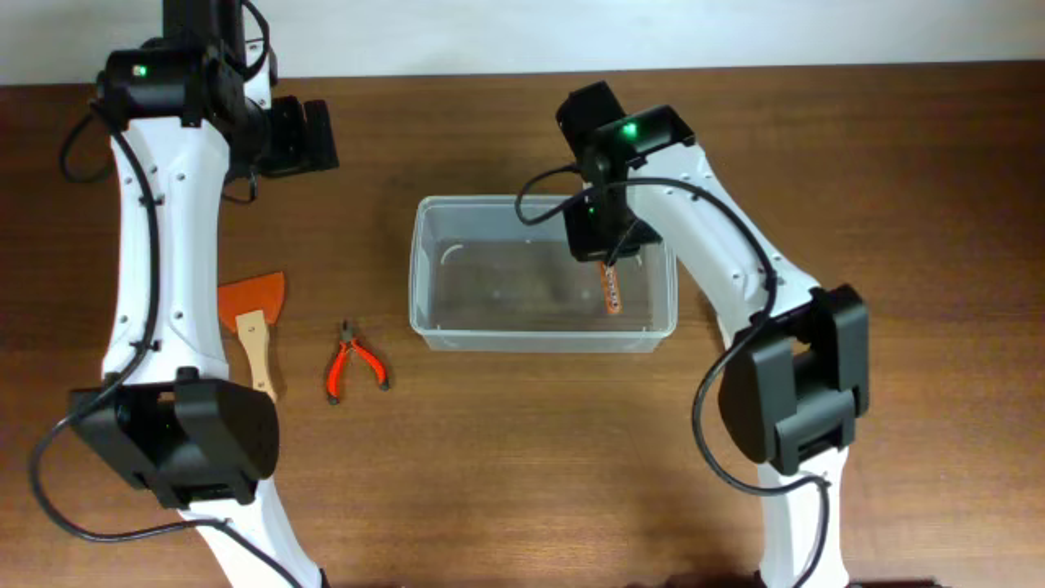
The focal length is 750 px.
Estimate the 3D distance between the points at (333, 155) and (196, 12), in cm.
17.8
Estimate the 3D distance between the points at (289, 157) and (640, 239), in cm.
36.4
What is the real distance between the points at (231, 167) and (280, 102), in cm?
7.5
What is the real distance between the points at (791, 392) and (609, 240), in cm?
31.1
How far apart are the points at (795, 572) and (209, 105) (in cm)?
59.3
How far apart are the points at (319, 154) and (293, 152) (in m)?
0.028
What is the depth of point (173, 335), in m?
0.465
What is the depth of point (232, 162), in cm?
64.9
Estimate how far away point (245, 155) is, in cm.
64.1
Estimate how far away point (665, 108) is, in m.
0.640
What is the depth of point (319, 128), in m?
0.708
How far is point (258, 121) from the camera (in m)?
0.632
